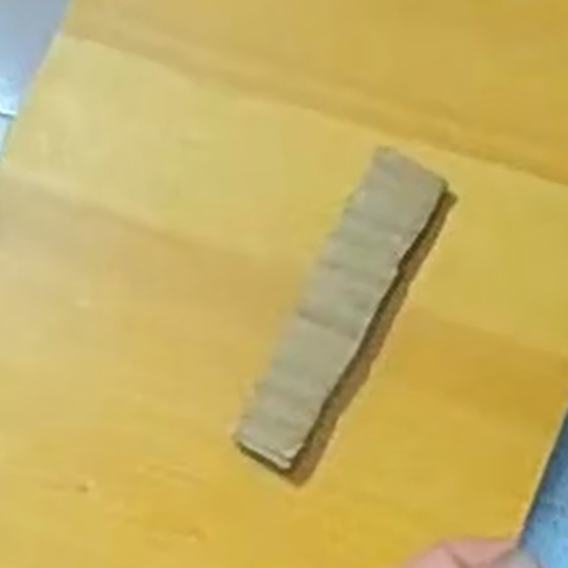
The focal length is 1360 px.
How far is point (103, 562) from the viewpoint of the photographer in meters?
0.33

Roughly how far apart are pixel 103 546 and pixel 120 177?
0.318ft

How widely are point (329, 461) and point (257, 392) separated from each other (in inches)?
0.96

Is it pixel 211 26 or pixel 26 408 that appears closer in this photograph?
pixel 26 408

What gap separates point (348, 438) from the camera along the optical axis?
332 mm

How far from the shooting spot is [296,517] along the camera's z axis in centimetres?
32.6

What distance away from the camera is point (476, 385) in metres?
0.34

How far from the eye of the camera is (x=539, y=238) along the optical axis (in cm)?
35.1

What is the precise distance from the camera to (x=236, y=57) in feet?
1.24

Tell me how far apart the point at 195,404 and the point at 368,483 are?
1.85 inches

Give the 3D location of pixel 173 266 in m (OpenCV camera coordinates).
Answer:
(-0.028, -0.005, 0.351)

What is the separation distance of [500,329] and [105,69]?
5.09 inches

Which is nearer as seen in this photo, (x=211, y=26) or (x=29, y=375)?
(x=29, y=375)

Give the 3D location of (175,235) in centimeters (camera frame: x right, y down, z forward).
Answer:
(-2.8, -1.3, 35.4)

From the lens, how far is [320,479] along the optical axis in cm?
32.9

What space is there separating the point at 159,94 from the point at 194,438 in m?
0.10

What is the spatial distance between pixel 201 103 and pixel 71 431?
0.10m

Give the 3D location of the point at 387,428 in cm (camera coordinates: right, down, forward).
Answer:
(2.5, 3.5, 33.3)

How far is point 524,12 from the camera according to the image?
1.242 feet

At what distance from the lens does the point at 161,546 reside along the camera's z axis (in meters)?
0.33

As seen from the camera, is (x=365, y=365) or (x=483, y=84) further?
(x=483, y=84)
